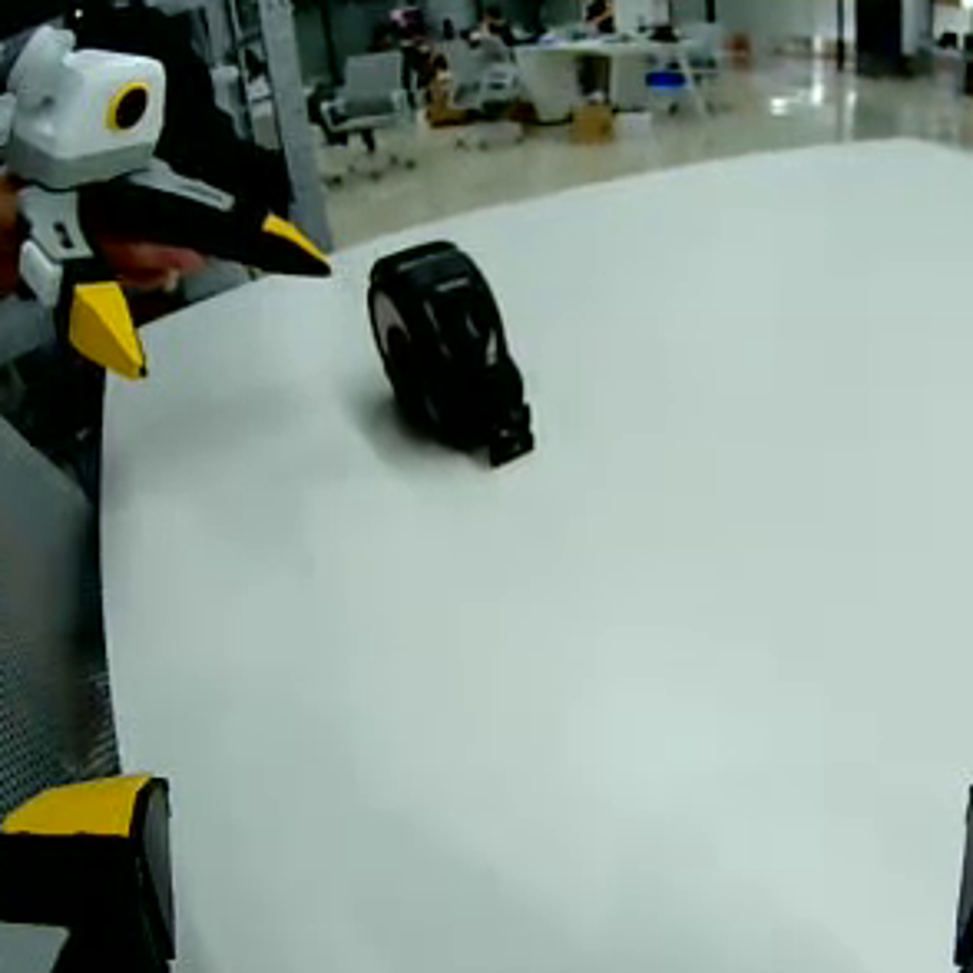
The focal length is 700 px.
From the lens, the tape measure is about 31.0 cm away.
The real-world length of the tape measure comes to approximately 10.5 cm.
